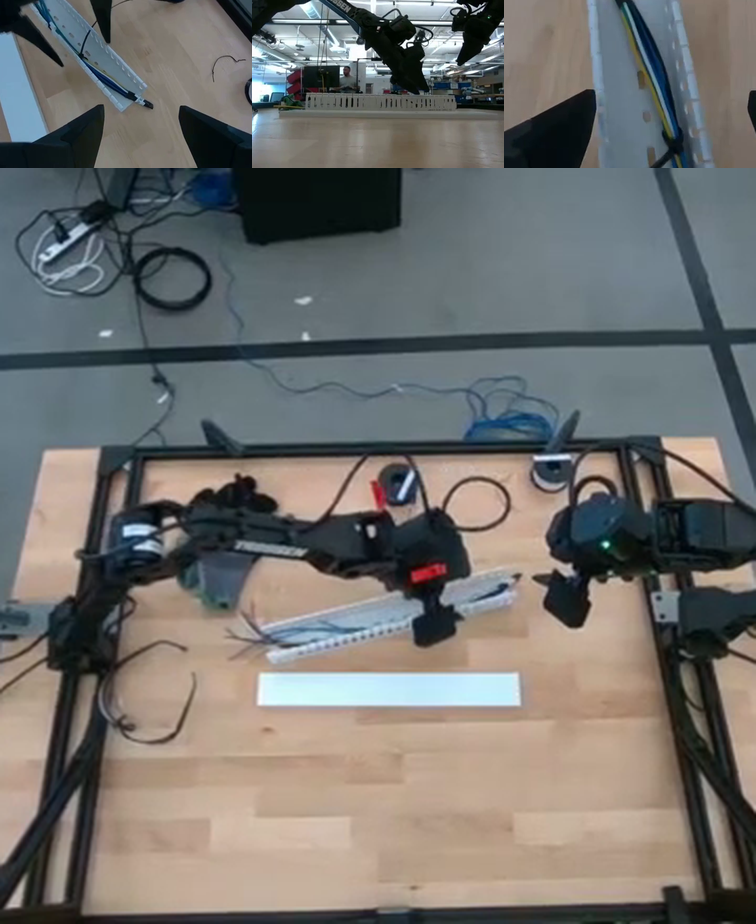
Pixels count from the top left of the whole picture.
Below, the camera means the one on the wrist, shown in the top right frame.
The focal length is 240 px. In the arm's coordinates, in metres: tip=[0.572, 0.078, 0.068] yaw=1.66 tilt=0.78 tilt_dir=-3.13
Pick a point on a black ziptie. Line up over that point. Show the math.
Black ziptie: at (671, 143)
Spot straight below the gripper: (664, 119)
Gap right in the image ≈ 0.004 m
Gap up in the image ≈ -0.014 m
Image right, in the arm's axes = (cos(yaw), sin(yaw)) = (cos(1.66), sin(1.66)) = (-0.089, 0.996)
Image up, in the arm's axes = (-sin(yaw), cos(yaw)) = (-0.996, -0.089)
Move = gap right · image right + gap up · image up = 0.004 · (-0.089, 0.996) + (-0.014) · (-0.996, -0.089) = (0.014, 0.005) m
Target = tip + move = (0.572, 0.078) + (0.014, 0.005) = (0.586, 0.083) m
Distance to move = √(0.014² + 0.005²) = 0.015 m
Lined up before moving (within 0.02 m)? 0.015 < 0.02, so yes
